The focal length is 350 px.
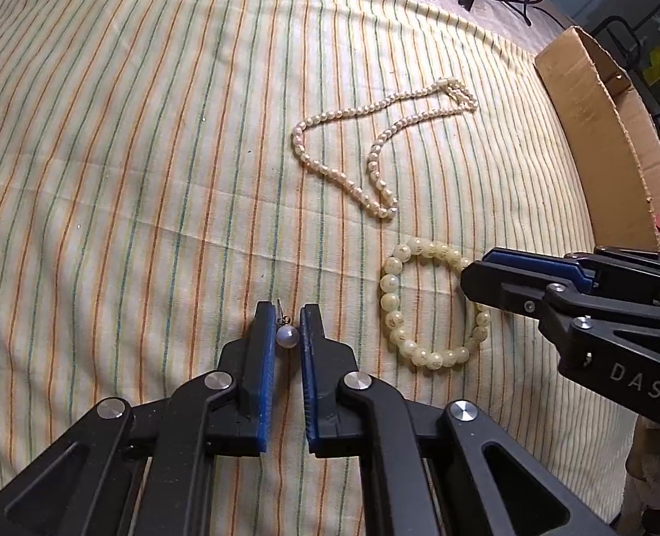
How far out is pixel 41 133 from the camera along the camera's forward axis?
0.332 ft

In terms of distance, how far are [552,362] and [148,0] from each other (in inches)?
12.55

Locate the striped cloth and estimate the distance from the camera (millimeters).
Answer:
(116, 152), 114 millimeters

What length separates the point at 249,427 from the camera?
71 mm

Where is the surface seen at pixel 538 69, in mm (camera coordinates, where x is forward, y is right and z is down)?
(247, 210, -178)

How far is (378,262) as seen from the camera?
14.6 centimetres

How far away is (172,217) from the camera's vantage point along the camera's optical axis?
119 millimetres

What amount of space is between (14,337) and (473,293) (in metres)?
0.192

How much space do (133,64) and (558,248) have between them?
0.886 feet

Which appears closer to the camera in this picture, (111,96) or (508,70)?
(111,96)

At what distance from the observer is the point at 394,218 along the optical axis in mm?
153

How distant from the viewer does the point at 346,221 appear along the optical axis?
0.144 m

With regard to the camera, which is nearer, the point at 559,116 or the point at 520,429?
the point at 520,429

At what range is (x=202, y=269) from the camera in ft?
0.393

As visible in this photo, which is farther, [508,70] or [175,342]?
[508,70]

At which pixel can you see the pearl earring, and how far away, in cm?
(287,336), 12.2 cm

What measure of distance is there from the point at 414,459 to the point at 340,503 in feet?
0.291

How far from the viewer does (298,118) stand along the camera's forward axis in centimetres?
14.7

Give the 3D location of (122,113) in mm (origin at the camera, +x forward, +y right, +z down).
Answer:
(117, -88, -65)
